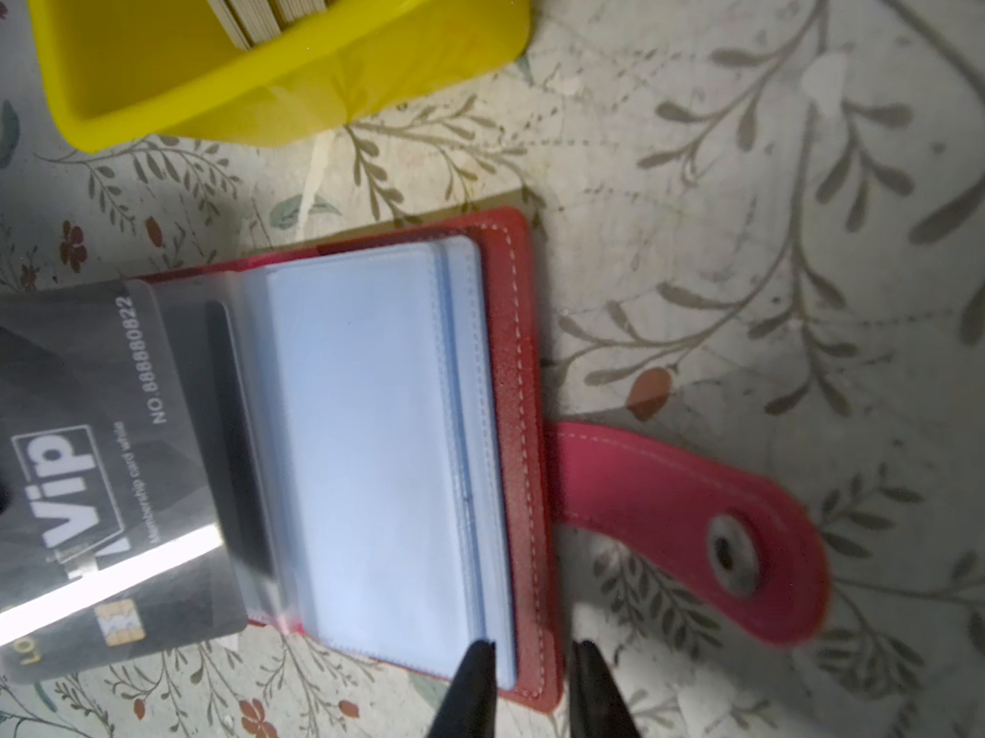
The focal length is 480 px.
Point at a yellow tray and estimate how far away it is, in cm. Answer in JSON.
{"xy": [204, 99], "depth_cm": 7.7}
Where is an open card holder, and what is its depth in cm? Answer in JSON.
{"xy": [518, 389], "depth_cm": 9.7}
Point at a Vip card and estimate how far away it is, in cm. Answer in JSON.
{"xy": [93, 479], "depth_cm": 10.7}
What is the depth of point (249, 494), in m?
0.128
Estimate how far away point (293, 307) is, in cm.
11.0
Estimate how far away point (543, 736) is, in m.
0.119
